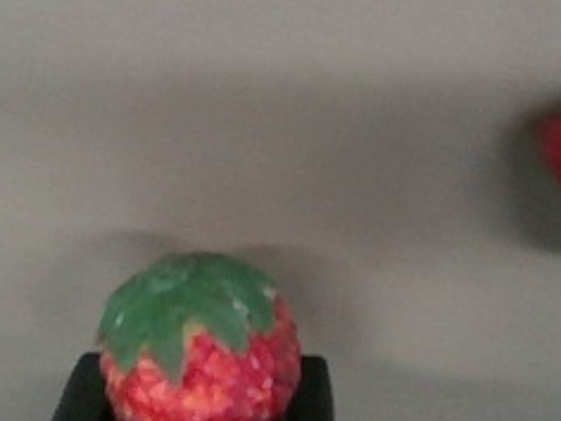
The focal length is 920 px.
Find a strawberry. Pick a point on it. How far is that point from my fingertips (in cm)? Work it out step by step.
Where the fingertips would meet: pixel (206, 412), depth: about 16.4 cm
Strawberry: pixel (196, 334), depth: about 13.1 cm
Forward = object depth - fingertip depth = 13.1 - 16.4 = -3.3 cm
Right of the fingertips: about 0.1 cm
Down from the fingertips: about -2.3 cm
Straight-line distance = sqrt(forward^2 + right^2 + down^2) = sqrt((-3.3)^2 + 0.1^2 + (-2.3)^2) = 4.0 cm
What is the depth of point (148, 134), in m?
0.161
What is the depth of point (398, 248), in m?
0.164
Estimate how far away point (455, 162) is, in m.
0.161
